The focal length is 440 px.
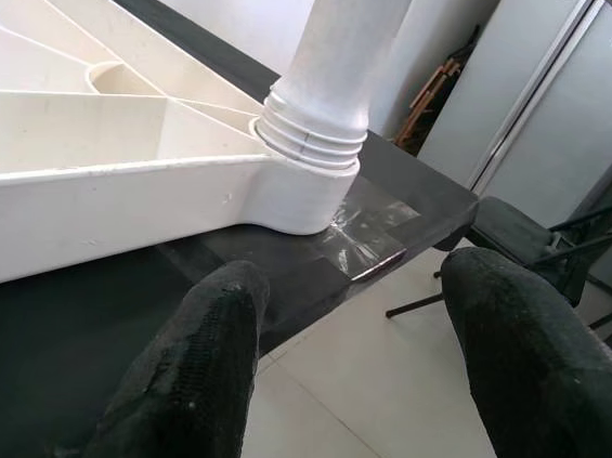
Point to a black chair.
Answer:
(517, 229)

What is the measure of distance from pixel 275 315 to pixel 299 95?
0.103 metres

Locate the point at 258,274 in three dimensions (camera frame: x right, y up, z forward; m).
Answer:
(-0.011, -0.010, 0.098)

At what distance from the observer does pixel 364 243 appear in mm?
264

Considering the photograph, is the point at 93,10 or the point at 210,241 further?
the point at 93,10

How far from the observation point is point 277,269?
0.215 m

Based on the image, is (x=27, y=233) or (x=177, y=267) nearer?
(x=27, y=233)

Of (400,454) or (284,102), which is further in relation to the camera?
(400,454)

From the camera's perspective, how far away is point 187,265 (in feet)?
0.651

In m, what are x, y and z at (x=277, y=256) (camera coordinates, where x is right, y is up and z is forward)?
(-0.014, -0.014, 0.224)

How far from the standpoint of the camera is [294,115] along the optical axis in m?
0.213

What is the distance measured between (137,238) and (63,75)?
0.349 ft

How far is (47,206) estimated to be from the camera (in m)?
0.138

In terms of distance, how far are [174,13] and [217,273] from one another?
552 millimetres

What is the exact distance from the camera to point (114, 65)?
0.238 meters

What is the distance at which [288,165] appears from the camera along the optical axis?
213 mm

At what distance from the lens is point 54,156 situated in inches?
7.55

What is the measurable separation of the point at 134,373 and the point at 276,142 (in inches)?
6.46
